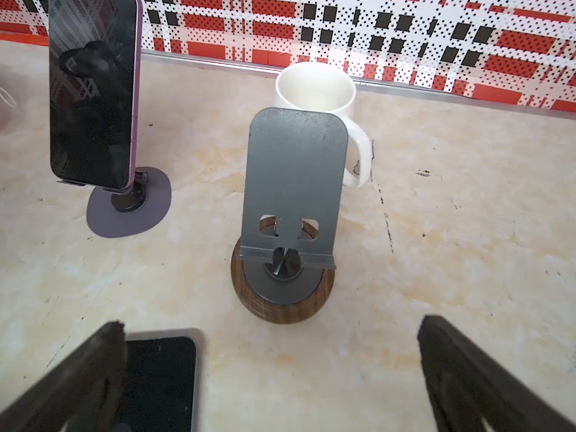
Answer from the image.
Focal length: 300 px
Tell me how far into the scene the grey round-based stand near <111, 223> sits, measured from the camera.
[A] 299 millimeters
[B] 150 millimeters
[A]
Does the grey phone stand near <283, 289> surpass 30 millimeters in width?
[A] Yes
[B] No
[A]
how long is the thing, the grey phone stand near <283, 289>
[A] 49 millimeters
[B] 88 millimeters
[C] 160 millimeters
[C]
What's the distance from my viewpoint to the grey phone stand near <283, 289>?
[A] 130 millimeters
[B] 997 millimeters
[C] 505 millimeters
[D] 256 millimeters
[D]
